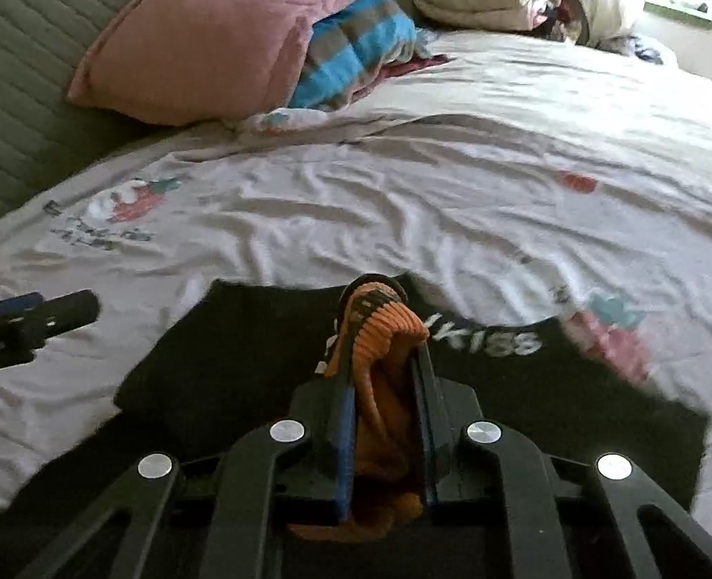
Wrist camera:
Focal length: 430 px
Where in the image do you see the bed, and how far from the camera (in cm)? (527,175), 50 centimetres
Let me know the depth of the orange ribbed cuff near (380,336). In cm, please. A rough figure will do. 11 centimetres.
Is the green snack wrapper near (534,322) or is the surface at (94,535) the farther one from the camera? There isn't a green snack wrapper in this view.
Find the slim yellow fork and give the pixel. No slim yellow fork in view, so I can't say.
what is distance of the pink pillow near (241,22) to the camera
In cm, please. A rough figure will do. 58 centimetres.
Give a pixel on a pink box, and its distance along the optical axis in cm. I can't tell, because I don't see any pink box.
